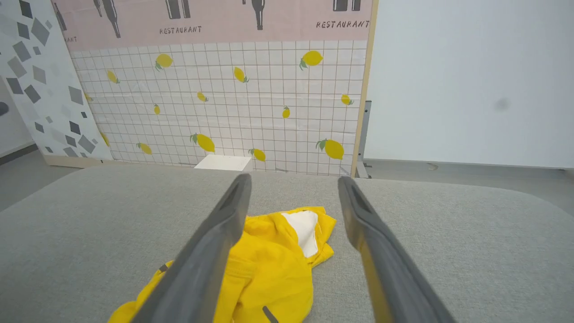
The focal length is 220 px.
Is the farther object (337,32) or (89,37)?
(89,37)

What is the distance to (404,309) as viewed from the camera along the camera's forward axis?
5.3 cm

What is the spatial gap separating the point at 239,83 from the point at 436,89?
0.84 meters

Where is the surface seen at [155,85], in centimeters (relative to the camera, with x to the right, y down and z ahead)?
(-56.4, -32.7, 94.2)

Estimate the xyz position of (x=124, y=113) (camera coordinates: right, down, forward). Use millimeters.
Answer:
(-769, -224, 1037)

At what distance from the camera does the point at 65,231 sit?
32.3cm

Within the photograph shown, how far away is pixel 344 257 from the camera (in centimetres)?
27.1

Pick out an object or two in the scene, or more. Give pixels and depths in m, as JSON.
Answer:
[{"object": "garment", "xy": [273, 264], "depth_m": 0.203}]

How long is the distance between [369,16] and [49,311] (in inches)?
37.65

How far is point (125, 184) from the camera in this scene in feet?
1.47

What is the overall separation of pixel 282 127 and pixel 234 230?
34.08 inches

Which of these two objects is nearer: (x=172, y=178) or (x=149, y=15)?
(x=172, y=178)

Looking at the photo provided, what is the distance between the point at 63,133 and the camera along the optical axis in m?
1.16

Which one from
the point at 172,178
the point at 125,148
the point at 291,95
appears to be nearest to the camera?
the point at 172,178

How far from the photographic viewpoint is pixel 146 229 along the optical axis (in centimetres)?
32.4

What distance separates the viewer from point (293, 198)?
38.4 centimetres

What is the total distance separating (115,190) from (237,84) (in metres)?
0.60

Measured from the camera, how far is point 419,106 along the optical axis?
98.0 cm
